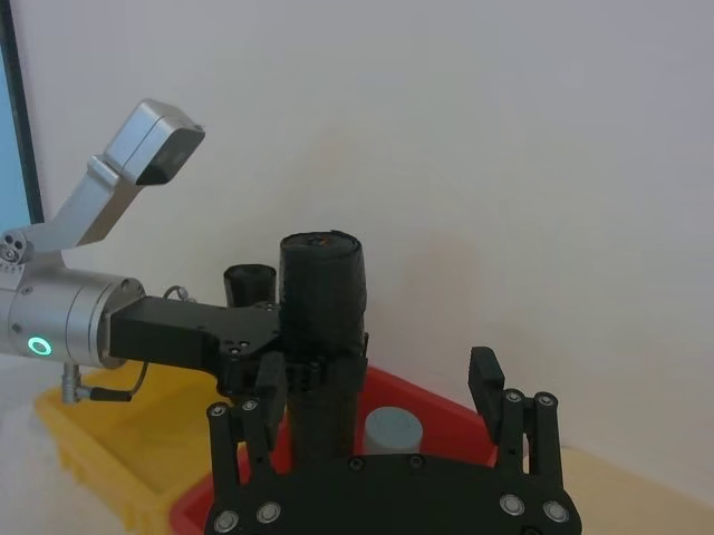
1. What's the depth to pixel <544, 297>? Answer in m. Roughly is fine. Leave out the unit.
0.36
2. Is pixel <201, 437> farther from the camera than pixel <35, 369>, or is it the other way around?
pixel <35, 369>
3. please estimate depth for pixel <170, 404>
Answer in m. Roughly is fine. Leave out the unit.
0.47
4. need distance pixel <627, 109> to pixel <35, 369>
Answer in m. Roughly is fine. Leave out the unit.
0.64
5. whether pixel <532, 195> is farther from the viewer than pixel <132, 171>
yes
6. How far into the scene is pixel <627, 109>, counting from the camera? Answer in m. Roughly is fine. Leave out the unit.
0.29
